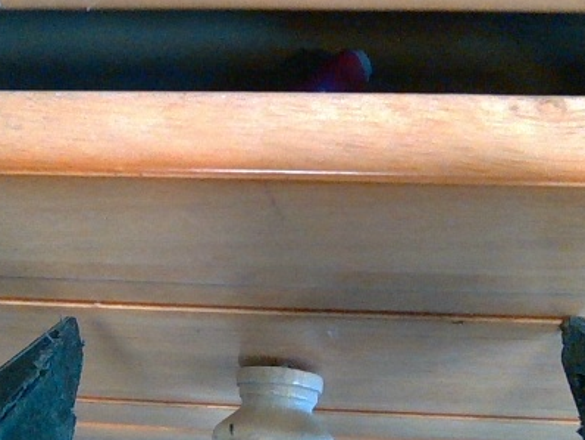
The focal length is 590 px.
Compute the norm of the vector from pixel 135,97 to the drawer seen at 265,136. (in m)
I get 0.017 m.
Tell me the distance between the camera and the round knob seen at 274,423. (in m)
0.116 m, roughly.
Which sits in front relative to the camera, pixel 252,402 or the drawer seen at 265,136?
I'd say the drawer seen at 265,136.
Depth to pixel 110,206, please. (in m)
Estimated at 0.074 m.
Let me check the distance from the round knob seen at 274,423 to pixel 252,402. (in m)
0.007 m or so.
